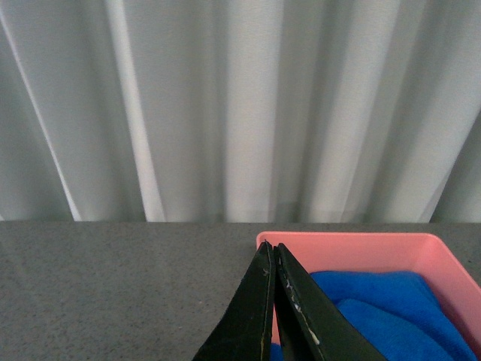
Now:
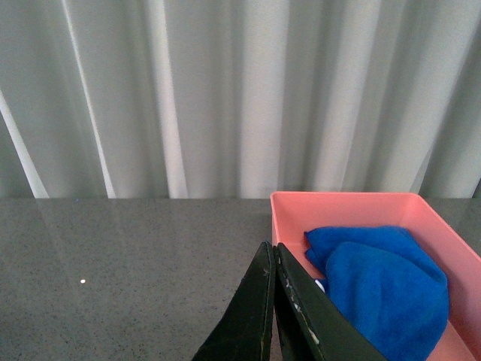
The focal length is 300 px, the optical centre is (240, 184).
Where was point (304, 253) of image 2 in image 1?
hidden
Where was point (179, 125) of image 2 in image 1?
[150, 142]
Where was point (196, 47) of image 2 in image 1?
[168, 48]
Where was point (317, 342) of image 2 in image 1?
on the gripper
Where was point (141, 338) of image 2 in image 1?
out of view
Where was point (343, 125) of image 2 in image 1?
[348, 143]
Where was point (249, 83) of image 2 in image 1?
[235, 92]
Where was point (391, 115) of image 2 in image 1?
[405, 130]
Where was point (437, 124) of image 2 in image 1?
[459, 143]
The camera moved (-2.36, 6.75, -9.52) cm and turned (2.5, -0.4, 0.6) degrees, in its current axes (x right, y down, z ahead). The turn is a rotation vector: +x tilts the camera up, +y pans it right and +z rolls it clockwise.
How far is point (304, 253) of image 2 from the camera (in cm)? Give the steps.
Match in image 1: hidden, so can't triangulate
Depth by eye: about 52.3 cm
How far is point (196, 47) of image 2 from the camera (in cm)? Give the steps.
Match in image 1: (168, 48)
Lens distortion: small
Without the rotation = (168, 48) rotated by (-2.5, 0.4, -0.6) degrees = (170, 64)
Shift in x = 170 - 196 = -26 px
Pixels from centre = 170 - 240 = -70 px
Depth = (focal length * move right - pixels from centre * move ahead) / shift = (300 * (-2.36) - (-70) * (-9.52)) / (-26) = (-708 - 666.4) / (-26) = -1374.4 / (-26) = 52.9 cm
